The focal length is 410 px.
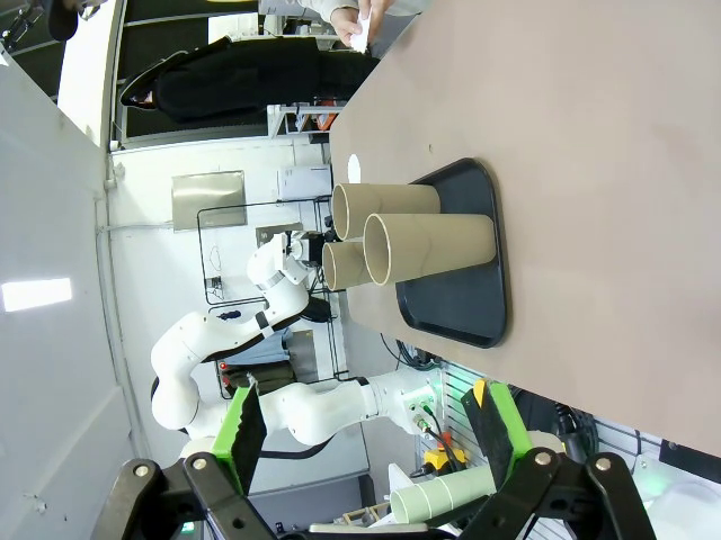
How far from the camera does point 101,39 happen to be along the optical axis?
3299mm

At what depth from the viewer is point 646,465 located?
0.428m

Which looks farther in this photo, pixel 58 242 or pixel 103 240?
pixel 103 240

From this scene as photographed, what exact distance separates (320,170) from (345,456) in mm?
3285

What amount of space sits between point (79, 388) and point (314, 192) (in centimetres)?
305.4

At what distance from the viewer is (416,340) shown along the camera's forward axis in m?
0.787

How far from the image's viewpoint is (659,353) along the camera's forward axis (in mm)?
293

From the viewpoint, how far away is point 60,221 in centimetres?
269.2

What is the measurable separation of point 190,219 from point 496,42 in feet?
13.520

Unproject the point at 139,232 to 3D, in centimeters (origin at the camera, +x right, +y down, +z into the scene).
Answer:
(-237.8, -55.0, 386.2)

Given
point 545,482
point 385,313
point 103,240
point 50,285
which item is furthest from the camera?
point 103,240

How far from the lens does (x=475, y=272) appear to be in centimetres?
56.8

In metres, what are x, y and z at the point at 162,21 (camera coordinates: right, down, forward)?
(-2.498, -3.262, 3.899)

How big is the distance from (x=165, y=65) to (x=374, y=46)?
156.8 cm

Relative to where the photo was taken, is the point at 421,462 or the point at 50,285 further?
the point at 50,285

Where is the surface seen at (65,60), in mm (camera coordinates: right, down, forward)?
(-3322, -2501, 3175)

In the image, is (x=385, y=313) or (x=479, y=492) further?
(x=385, y=313)

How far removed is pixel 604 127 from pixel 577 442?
0.446 metres

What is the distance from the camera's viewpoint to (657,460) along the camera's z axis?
409mm

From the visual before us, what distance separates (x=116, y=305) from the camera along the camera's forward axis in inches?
148.53

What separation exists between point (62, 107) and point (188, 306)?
2.660 meters

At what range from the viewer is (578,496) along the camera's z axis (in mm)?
88

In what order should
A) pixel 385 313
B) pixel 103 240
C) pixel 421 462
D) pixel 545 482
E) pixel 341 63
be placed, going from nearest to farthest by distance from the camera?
pixel 545 482 < pixel 385 313 < pixel 421 462 < pixel 341 63 < pixel 103 240
